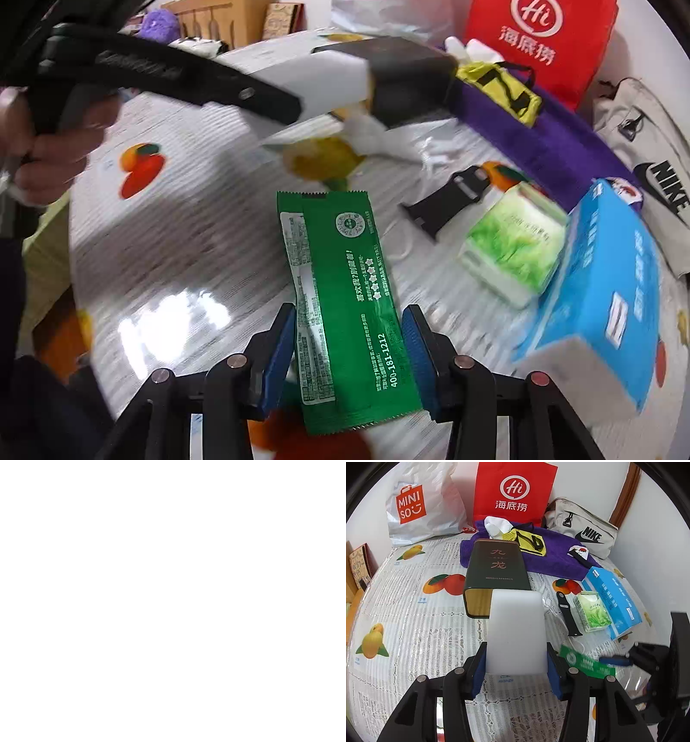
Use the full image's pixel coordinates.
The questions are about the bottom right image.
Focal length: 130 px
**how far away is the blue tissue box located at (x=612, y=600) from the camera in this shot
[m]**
Close to 0.202 m.

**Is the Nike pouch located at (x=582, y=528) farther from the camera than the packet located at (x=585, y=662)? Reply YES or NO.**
YES

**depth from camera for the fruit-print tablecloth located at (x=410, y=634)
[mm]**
Its depth is about 141 mm.

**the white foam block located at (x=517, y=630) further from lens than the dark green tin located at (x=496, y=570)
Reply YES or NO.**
NO

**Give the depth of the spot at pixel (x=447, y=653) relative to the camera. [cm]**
Depth: 14.3 cm.

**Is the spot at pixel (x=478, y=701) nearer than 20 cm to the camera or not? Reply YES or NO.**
YES

